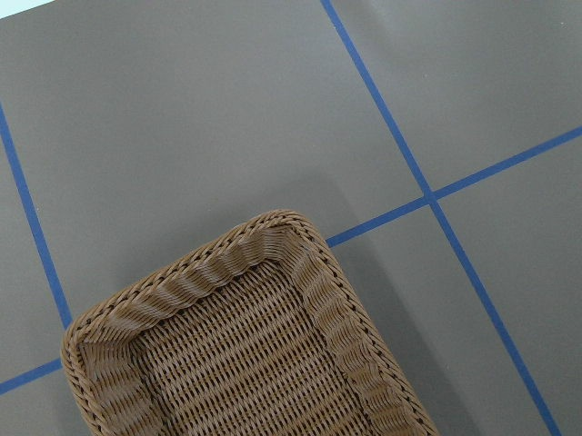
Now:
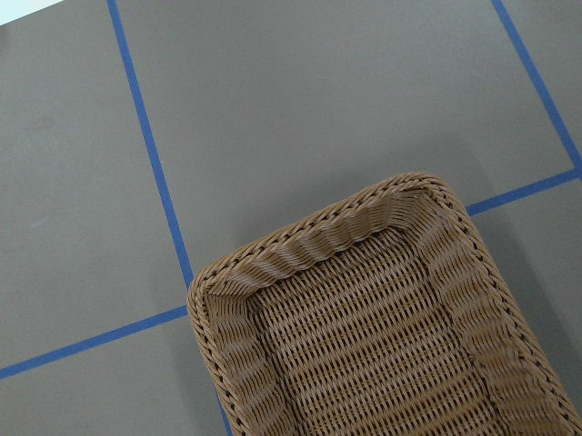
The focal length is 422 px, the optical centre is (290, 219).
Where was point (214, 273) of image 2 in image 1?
[88, 322]
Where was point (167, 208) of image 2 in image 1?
[44, 256]
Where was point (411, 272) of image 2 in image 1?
[287, 301]
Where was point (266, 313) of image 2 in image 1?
[150, 355]
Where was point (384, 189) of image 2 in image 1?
[251, 227]
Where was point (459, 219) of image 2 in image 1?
[320, 251]
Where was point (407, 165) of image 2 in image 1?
[281, 201]
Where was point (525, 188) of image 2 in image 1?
[384, 216]
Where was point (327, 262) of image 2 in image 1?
[209, 298]
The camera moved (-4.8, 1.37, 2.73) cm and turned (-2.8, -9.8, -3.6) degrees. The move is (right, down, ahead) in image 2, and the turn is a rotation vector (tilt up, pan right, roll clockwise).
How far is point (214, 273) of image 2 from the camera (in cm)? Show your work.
In image 1: (88, 322)
Lens distortion: small
With the camera's turn undone = (88, 322) rotated by (2.8, 9.8, 3.6) degrees = (167, 285)
Disparity in x = 167 − 214 = -47 px
Pixels from centre = 167 − 290 = -123 px
Depth = (focal length × move right − pixels from centre × move ahead) ÷ disparity = (422 × (-4.8) − (-123) × 2.73) ÷ (-47) = (-2025.6 − (-335.79)) ÷ (-47) = -1689.81 ÷ (-47) = 36.0 cm
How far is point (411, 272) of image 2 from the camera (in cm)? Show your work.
In image 1: (287, 301)
Lens distortion: small
With the camera's turn undone = (287, 301) rotated by (2.8, 9.8, 3.6) degrees = (355, 283)
Disparity in x = 355 − 411 = -56 px
Pixels from centre = 355 − 290 = 65 px
Depth = (focal length × move right − pixels from centre × move ahead) ÷ disparity = (422 × (-4.8) − 65 × 2.73) ÷ (-56) = (-2025.6 − 177.45) ÷ (-56) = -2203.05 ÷ (-56) = 39.3 cm
